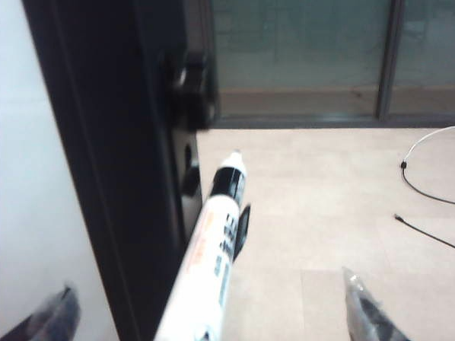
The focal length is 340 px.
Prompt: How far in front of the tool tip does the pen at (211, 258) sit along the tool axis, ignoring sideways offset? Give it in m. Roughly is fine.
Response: 0.01 meters

